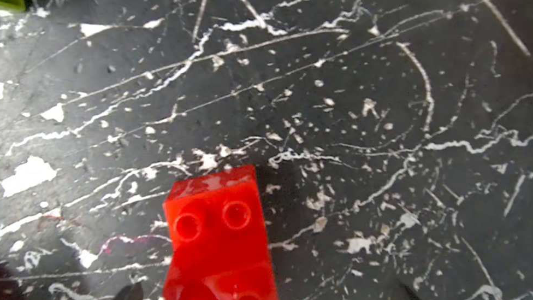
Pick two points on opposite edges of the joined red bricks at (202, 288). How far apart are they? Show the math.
Real size ≈ 3.3 cm
Opposite edges: (163, 296), (274, 275)
Apparent size = √((274 − 163)² + (296 − 275)²) = 113 px
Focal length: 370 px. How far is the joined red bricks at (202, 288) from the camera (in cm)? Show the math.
Depth = focal length × real size ÷ apparent size = 370 × 3.3 ÷ 113 = 10.8 cm
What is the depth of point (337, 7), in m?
0.14
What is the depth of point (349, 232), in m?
0.15
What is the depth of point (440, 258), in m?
0.15
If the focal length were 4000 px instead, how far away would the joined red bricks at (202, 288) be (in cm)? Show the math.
Depth = focal length × real size ÷ apparent size = 4000 × 3.3 ÷ 113 = 116.8 cm
